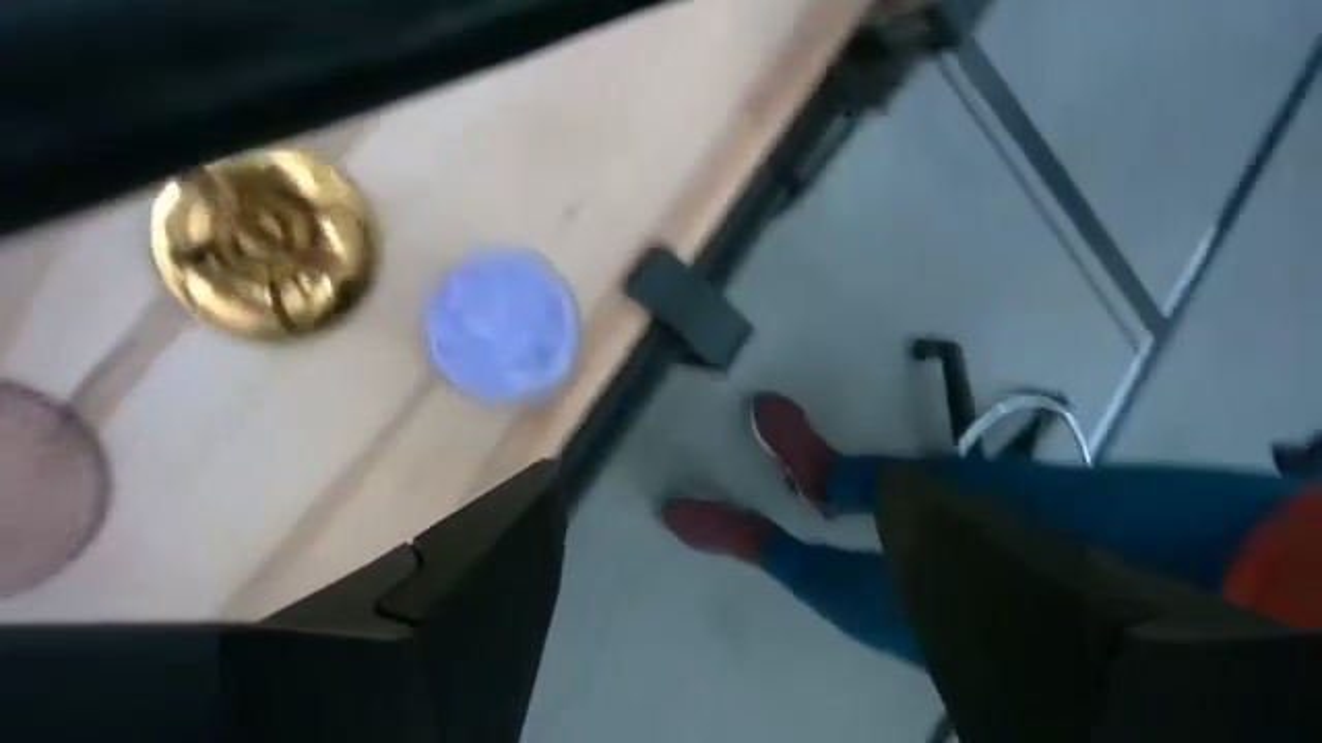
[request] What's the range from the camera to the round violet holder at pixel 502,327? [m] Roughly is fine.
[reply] Approximately 0.22 meters.
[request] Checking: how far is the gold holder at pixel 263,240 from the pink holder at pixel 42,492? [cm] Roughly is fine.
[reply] Approximately 10 centimeters.
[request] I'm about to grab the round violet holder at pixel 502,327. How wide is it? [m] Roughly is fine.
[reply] Approximately 0.05 meters.
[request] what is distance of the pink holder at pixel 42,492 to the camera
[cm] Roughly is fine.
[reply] Approximately 20 centimeters.
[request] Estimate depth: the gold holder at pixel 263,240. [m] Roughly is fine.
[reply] Approximately 0.21 meters.
